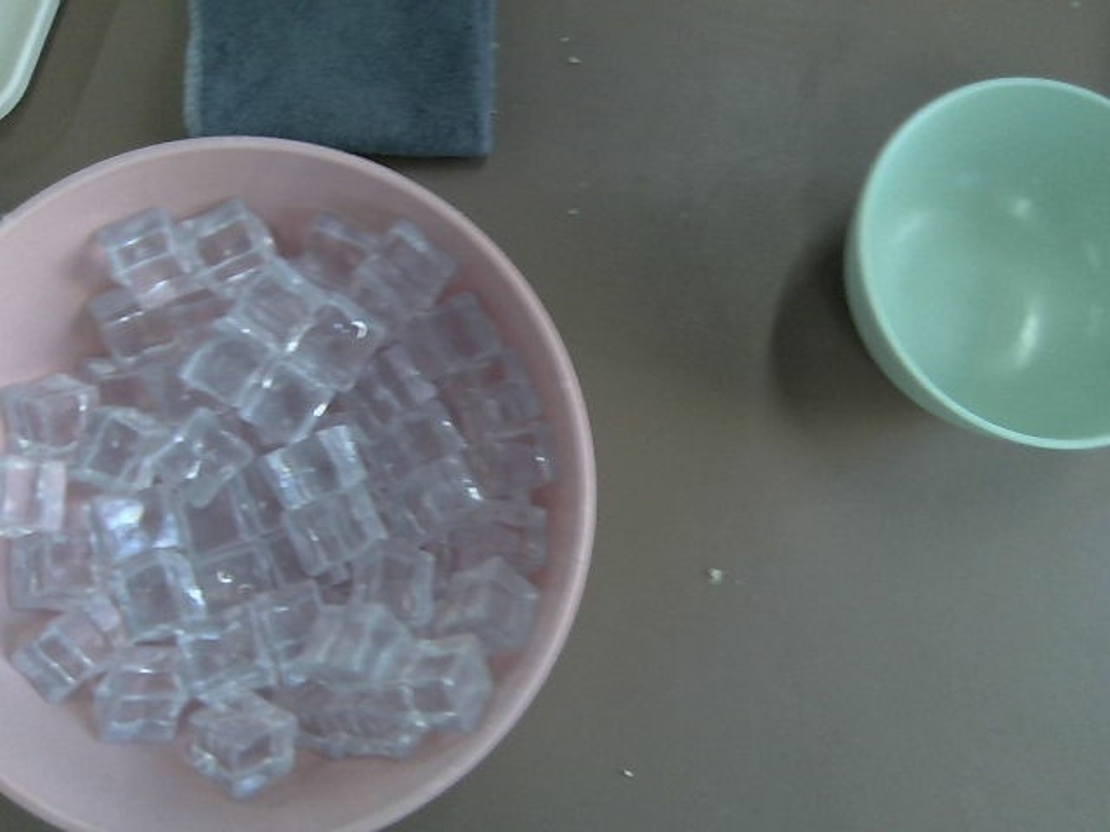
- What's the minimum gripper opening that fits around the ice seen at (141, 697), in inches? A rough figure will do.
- Something like 1in.
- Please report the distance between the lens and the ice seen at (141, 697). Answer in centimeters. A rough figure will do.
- The ice seen at (141, 697) sits about 25cm away.
